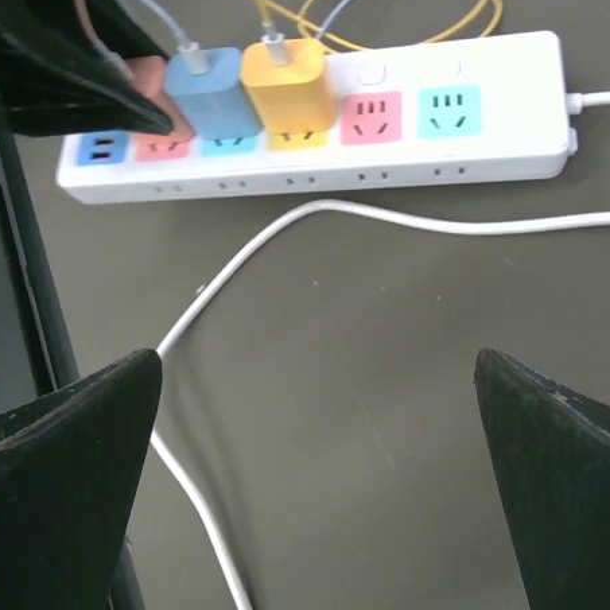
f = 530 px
Along the camera's axes, how far is it from the white power strip located at 462,111 to the yellow plug located at 292,97 in each of left/right, up/down and forward/back? (in inches)
left: 3.5 inches, up: 0.1 inches, back: 0.5 inches
Keeping the blue plug located at 212,98 where it is, which way must the white power strip be moved to reach it, right or left?
left
